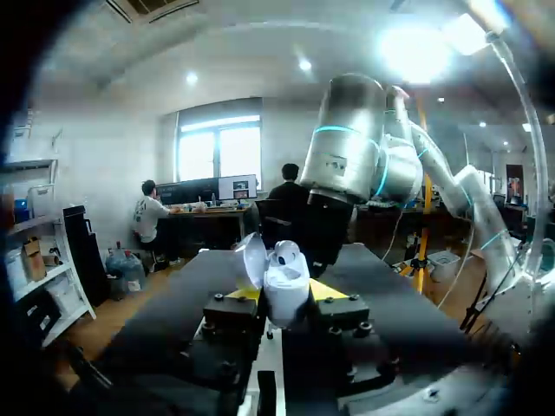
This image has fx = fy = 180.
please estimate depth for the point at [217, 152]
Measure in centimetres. 276.0
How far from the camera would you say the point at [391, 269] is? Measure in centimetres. 47.4
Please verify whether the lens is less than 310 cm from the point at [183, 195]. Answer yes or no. Yes
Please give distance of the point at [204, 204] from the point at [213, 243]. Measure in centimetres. 78.8
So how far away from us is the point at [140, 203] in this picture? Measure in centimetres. 178.3
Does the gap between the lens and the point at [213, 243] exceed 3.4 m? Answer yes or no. No
